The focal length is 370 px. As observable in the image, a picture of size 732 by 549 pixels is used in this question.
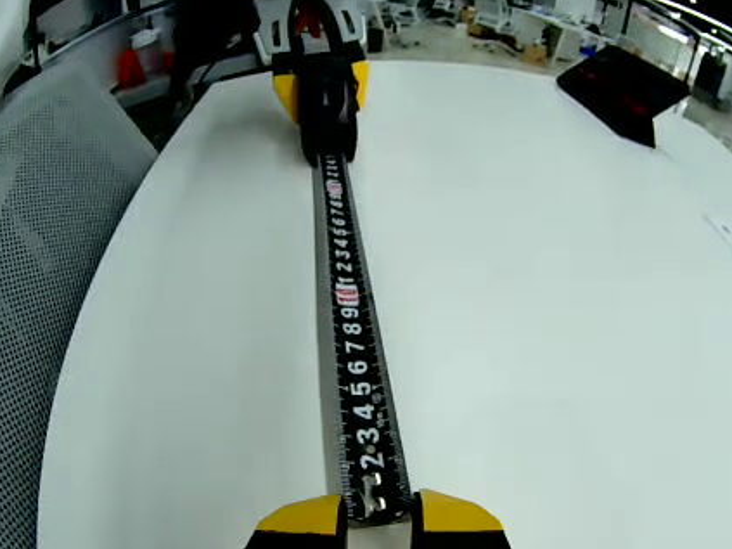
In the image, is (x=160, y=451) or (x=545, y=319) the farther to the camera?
(x=545, y=319)

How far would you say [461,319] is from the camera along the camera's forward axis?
0.188m

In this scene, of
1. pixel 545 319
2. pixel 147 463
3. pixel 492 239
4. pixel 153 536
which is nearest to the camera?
pixel 153 536

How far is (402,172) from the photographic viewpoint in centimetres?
28.6

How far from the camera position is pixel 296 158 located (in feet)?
1.006

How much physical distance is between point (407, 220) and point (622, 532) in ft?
0.732

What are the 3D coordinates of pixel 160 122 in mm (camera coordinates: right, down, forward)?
(-834, -638, 1234)

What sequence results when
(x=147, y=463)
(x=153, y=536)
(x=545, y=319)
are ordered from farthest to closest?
(x=545, y=319), (x=147, y=463), (x=153, y=536)

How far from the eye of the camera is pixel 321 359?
0.562 feet

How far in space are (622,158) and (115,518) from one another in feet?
1.754

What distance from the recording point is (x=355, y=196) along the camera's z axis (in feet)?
0.862

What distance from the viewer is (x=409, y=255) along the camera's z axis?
8.67 inches

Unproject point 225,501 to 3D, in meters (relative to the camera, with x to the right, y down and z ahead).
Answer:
(-0.061, 0.094, 0.125)

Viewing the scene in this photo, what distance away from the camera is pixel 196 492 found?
0.126 metres

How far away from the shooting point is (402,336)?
7.11 inches

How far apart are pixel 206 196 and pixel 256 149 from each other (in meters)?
0.078

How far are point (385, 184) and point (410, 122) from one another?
0.415ft

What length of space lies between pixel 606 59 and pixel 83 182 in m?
0.746

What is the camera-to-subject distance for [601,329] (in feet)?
0.594

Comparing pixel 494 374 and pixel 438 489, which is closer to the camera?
pixel 438 489

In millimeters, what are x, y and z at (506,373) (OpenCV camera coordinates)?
(69, 48, 166)

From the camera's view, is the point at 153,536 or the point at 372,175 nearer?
the point at 153,536

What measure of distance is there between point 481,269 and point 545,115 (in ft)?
1.051
